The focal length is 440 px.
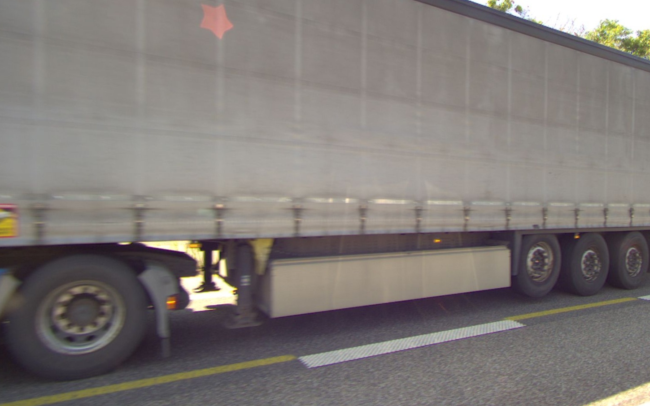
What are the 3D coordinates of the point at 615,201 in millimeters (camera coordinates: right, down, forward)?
(4957, -28, 7142)

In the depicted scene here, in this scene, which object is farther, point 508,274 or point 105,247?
point 508,274

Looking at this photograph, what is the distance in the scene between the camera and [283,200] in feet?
14.7

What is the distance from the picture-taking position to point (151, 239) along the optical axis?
13.1ft

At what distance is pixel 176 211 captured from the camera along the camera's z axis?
4.04m

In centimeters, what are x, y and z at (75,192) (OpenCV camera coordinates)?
(-198, -8, 371)

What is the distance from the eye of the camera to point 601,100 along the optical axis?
6.95 m

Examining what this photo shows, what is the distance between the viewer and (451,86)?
5449 mm

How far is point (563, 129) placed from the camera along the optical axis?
6516mm

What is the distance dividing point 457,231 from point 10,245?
5.12 meters

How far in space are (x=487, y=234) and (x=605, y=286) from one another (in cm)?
273

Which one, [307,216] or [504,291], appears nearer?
[307,216]

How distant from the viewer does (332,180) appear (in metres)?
4.74

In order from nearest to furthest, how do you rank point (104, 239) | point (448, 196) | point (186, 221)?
1. point (104, 239)
2. point (186, 221)
3. point (448, 196)

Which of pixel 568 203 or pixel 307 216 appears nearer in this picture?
pixel 307 216

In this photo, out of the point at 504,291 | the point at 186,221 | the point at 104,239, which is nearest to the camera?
the point at 104,239

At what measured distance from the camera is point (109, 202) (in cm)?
382

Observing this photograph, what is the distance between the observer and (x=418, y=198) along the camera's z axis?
17.3ft

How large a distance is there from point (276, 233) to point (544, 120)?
14.4 ft

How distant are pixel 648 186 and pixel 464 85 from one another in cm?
484

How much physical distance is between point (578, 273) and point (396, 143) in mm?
4104

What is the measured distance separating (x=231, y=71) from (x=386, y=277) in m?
2.76

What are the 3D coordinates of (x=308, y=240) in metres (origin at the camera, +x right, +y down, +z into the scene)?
(-0.17, 0.39, 4.83)
